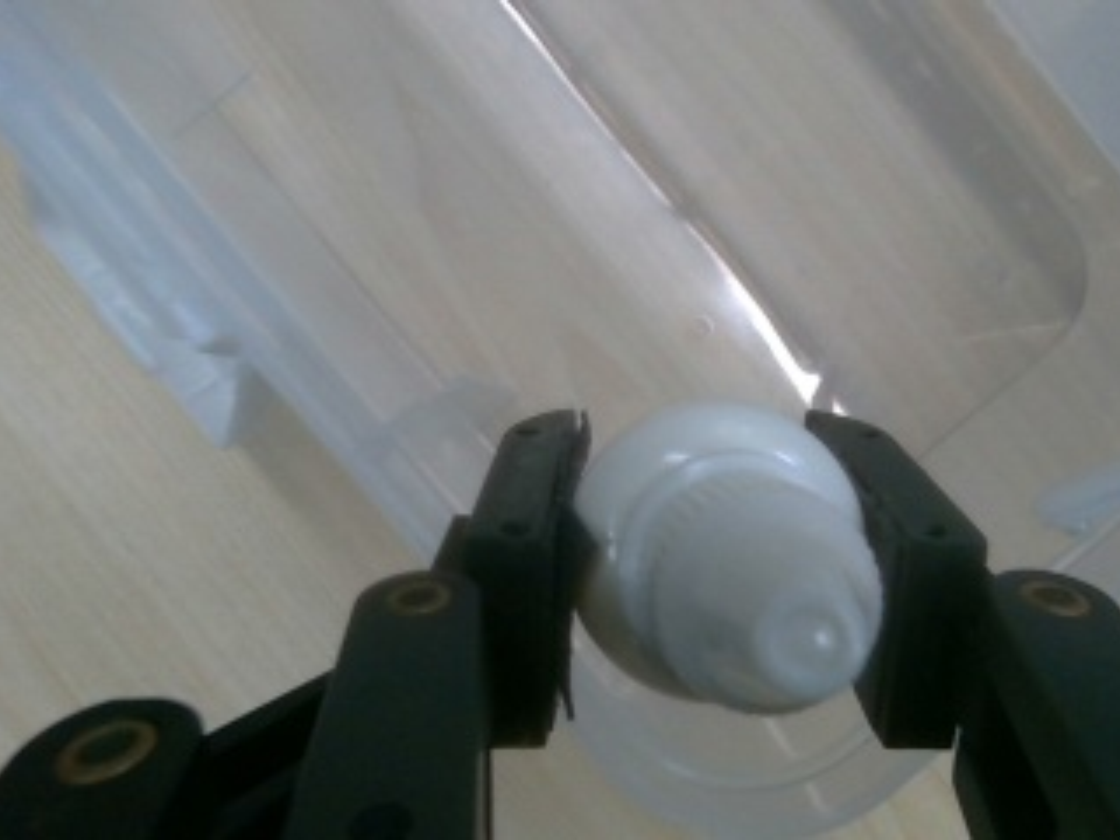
Question: How wide must the gripper open to fit around the small white bottle?
Answer: 28 mm

Question: Please compare the small white bottle and the box and say which is nearer to the camera.
Answer: the small white bottle

